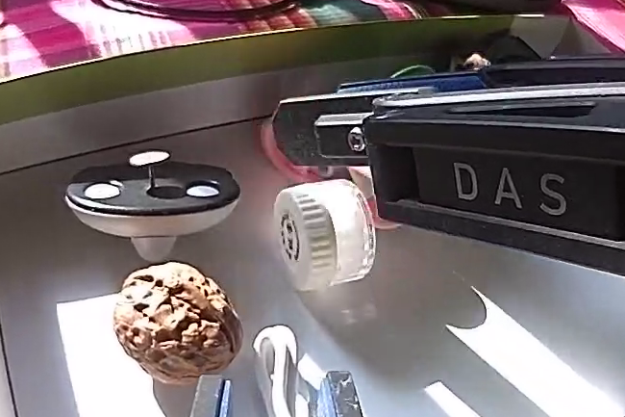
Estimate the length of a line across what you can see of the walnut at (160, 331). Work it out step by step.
Physical span ≈ 2.5 cm
Endpoints: (126, 352), (223, 293)
Span in pixels = √((223 − 126)² + (352 − 293)²) = 114 px
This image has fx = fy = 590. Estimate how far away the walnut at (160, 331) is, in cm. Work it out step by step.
Distance = focal length × physical span / span in pixels = 590 × 2.5 / 114 = 12.9 cm
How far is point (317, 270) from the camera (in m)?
0.147
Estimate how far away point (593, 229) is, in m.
0.062
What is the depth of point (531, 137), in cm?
6.6
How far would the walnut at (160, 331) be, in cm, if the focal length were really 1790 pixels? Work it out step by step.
Distance = focal length × physical span / span in pixels = 1790 × 2.5 / 114 = 39.3 cm
